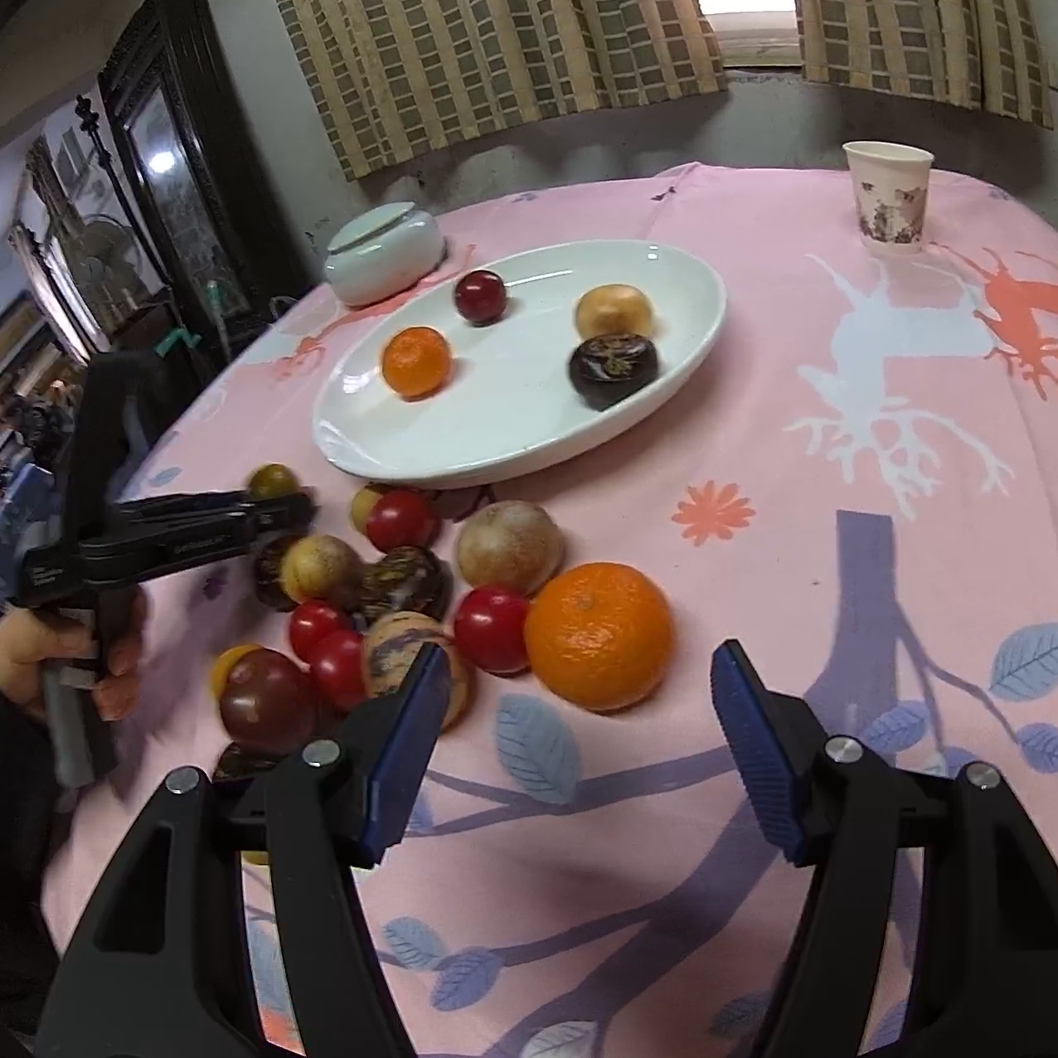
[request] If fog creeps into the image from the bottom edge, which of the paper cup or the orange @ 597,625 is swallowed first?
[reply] The orange
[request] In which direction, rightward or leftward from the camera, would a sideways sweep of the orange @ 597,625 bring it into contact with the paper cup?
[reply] Rightward
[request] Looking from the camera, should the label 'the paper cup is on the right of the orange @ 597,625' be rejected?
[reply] No
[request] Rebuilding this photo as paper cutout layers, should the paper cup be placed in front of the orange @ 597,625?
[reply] No
